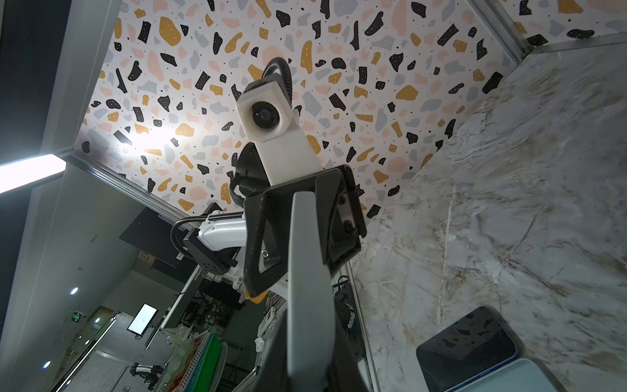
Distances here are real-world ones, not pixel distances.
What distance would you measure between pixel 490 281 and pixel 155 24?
966mm

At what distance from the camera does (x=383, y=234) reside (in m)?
0.657

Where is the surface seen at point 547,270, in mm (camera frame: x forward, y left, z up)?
(315, -342, -104)

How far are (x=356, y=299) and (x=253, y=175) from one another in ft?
1.594

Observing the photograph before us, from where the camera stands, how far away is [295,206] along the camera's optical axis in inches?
3.95

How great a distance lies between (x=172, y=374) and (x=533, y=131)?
175.7 centimetres

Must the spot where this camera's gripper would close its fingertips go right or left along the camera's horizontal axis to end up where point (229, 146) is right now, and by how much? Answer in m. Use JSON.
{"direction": "left", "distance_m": 0.266}

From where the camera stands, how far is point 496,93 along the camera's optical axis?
579 millimetres

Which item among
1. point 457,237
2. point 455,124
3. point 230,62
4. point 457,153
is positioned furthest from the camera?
point 455,124

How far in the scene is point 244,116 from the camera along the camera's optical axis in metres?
0.167

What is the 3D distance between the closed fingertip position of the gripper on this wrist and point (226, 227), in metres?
0.325

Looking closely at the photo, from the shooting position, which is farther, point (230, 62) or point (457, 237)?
point (230, 62)

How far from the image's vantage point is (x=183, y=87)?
2.205 ft

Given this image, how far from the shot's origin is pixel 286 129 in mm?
175

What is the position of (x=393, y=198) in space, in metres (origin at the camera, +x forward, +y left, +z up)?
(0.710, -0.274, -0.015)

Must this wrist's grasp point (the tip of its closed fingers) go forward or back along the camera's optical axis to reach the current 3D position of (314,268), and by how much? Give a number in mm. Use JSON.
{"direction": "back", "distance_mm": 26}

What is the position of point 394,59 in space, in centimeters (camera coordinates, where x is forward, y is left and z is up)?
(62.9, -24.5, 35.8)

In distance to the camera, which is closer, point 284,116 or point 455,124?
point 284,116

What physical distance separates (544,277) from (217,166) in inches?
32.07

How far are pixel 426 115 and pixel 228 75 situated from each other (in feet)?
2.025

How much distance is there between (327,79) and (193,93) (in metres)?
0.415

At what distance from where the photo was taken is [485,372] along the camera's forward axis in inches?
12.13

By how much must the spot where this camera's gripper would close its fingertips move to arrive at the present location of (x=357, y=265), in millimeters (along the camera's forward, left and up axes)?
(585, -152, -156)

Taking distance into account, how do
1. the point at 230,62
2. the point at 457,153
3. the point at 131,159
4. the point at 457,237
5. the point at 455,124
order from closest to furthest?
the point at 457,237
the point at 457,153
the point at 230,62
the point at 455,124
the point at 131,159

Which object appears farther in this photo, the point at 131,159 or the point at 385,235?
the point at 131,159

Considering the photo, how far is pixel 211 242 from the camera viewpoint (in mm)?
415

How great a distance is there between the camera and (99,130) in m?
0.714
